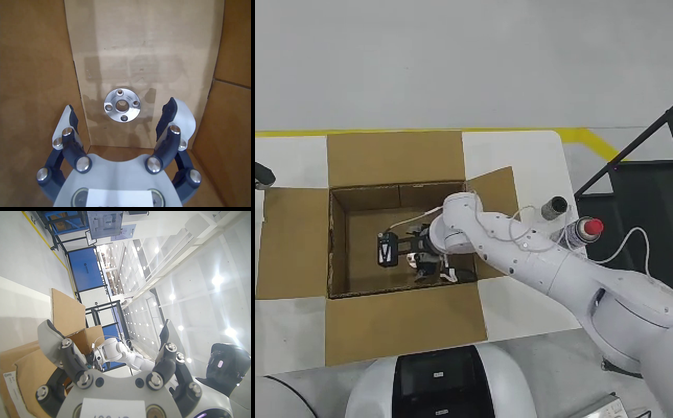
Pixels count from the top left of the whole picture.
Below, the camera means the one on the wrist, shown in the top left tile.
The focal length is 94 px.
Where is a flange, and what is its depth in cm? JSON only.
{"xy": [113, 101], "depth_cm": 14.3}
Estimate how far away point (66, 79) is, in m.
0.13
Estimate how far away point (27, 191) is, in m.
0.08
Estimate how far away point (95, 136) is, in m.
0.20
